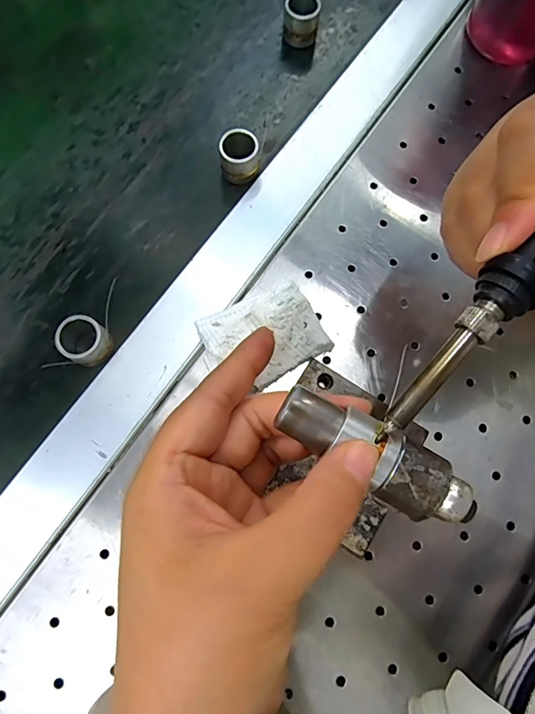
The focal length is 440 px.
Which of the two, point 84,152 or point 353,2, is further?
point 353,2

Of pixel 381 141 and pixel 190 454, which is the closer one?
pixel 190 454

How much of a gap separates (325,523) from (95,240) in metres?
0.228

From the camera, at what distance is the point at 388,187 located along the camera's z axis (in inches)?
11.29

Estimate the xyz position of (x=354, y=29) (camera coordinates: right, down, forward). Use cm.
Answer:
(6.4, -24.1, 32.0)

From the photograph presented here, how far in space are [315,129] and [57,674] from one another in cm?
35.2

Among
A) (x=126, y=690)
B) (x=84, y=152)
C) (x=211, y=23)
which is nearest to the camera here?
(x=126, y=690)

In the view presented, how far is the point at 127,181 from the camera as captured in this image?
0.946 feet

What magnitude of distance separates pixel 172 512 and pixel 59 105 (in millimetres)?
296

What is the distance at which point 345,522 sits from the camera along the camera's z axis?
5.21 inches

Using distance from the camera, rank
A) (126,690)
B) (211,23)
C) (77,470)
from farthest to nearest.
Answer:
(211,23)
(77,470)
(126,690)

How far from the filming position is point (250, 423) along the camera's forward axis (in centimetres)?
18.4

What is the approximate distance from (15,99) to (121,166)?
0.091m

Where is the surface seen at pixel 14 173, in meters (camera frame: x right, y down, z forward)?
(-0.166, -0.120, 0.286)

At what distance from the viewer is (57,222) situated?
0.914ft

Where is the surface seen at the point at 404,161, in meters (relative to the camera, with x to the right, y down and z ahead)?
(0.092, -0.131, 0.293)

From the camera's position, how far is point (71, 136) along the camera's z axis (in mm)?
294

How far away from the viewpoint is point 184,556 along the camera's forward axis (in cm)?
13.9

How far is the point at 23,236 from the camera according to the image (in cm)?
27.8

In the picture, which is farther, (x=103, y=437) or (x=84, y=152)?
(x=84, y=152)

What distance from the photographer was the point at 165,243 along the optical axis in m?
0.274

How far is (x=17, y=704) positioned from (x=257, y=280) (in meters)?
0.259

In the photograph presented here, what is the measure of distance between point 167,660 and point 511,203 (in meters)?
0.180
